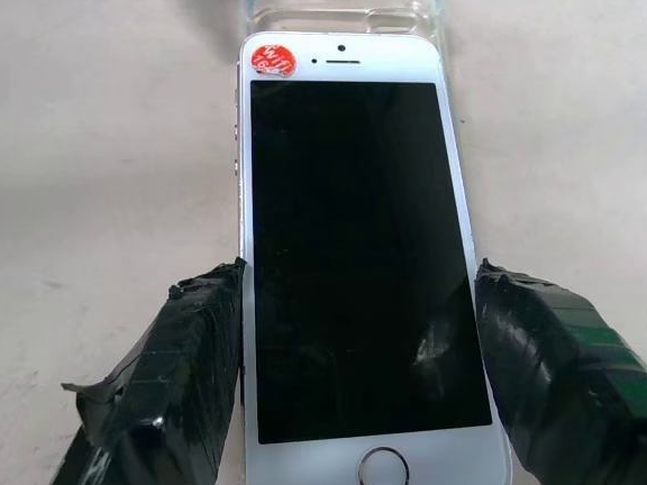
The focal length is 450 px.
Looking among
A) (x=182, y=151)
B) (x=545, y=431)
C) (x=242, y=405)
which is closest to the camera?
(x=545, y=431)

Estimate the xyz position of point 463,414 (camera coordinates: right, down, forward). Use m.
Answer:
(0.029, 0.036, 0.093)

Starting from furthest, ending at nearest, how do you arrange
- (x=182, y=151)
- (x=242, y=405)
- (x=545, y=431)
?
(x=182, y=151) > (x=242, y=405) > (x=545, y=431)

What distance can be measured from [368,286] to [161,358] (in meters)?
0.052

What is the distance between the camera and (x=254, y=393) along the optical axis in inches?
3.58

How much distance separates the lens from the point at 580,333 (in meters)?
0.066

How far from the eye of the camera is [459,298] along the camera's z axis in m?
0.102

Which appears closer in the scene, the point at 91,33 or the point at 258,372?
the point at 258,372

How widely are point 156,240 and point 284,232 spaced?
3.3 centimetres

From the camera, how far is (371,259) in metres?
0.103

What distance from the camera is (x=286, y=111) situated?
113 millimetres

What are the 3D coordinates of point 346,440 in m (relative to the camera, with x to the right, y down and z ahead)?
(0.005, 0.040, 0.090)

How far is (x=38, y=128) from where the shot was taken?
0.373 ft

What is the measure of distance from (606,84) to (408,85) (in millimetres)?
66

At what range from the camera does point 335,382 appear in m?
0.093

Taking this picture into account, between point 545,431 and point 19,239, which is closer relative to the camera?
point 545,431

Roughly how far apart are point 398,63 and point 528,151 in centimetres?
4.4

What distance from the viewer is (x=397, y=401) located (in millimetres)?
93

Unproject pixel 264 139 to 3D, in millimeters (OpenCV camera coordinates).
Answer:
(-15, -26, 110)

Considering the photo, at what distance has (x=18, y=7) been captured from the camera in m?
0.123

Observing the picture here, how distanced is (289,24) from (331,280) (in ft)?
0.263

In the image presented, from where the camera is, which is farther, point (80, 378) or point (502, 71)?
point (502, 71)

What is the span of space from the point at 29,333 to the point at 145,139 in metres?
0.055
